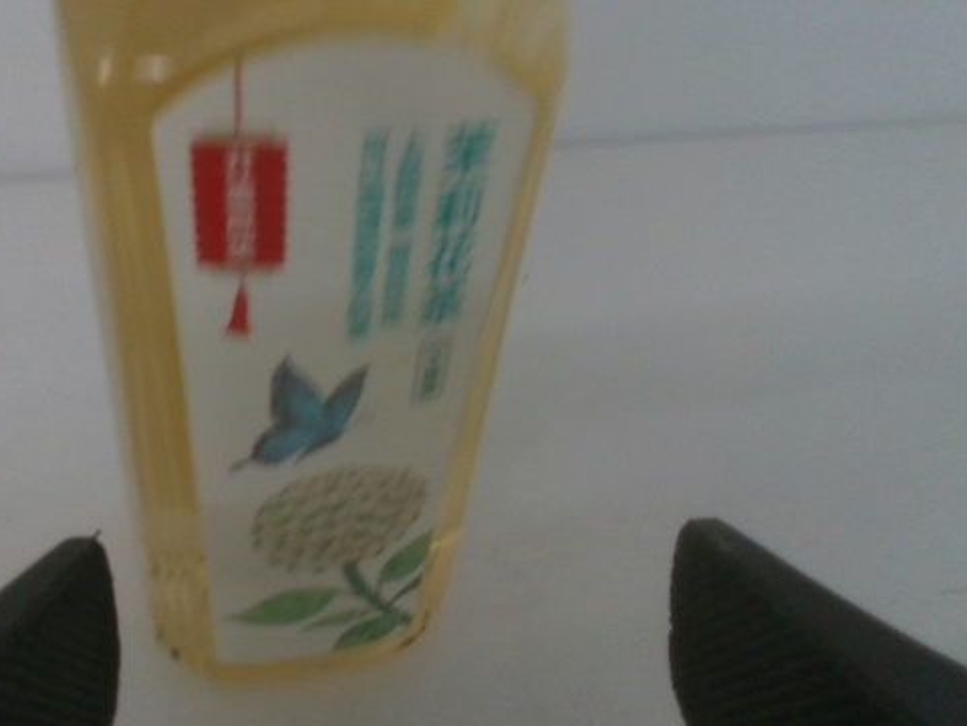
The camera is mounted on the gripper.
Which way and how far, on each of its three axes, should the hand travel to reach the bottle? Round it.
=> 1 cm to the left; 6 cm up; 2 cm forward
